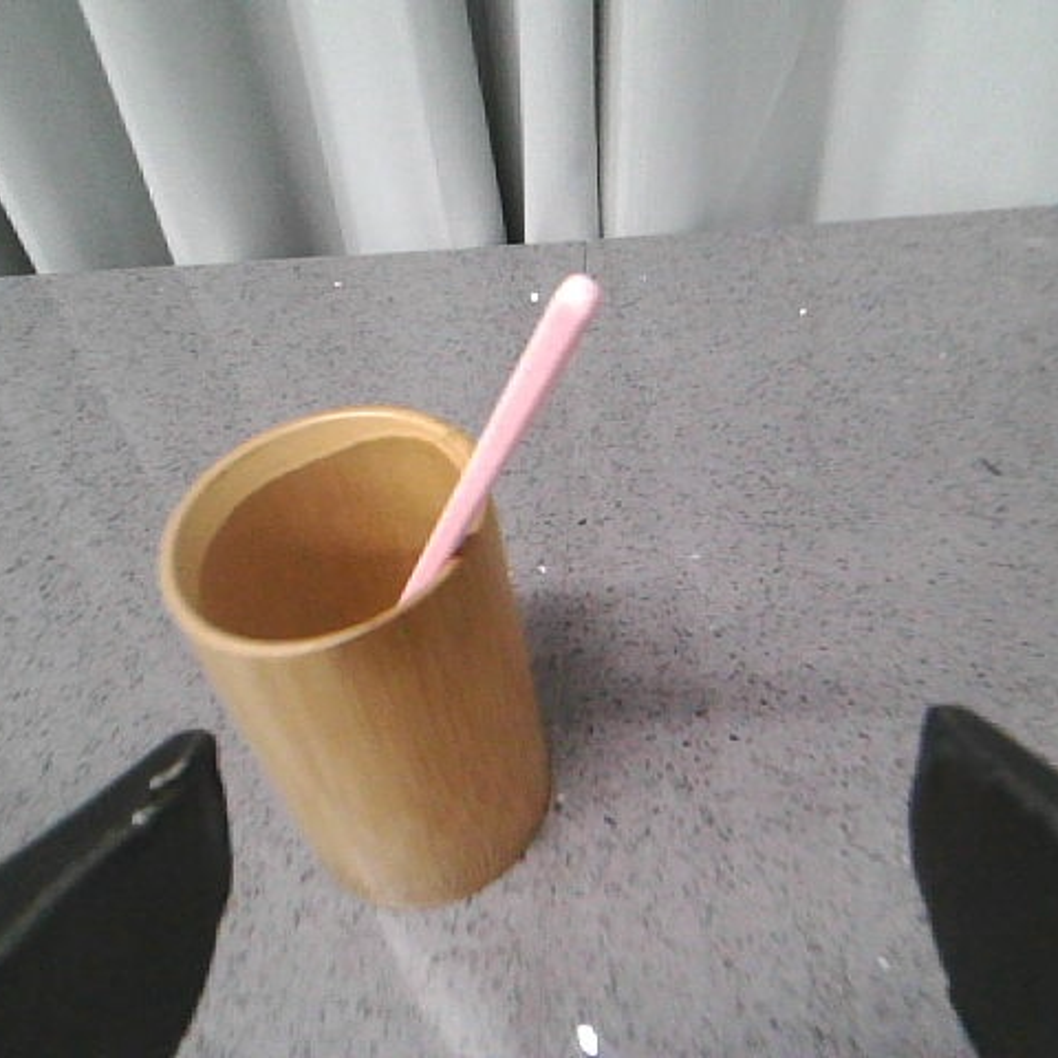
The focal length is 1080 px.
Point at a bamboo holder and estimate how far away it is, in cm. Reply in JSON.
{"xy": [366, 664], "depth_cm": 24.0}
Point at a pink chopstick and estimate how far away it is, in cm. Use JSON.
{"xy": [505, 437], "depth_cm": 20.8}
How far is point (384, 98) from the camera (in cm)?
54.6
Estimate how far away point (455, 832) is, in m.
0.30
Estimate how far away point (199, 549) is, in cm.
27.1
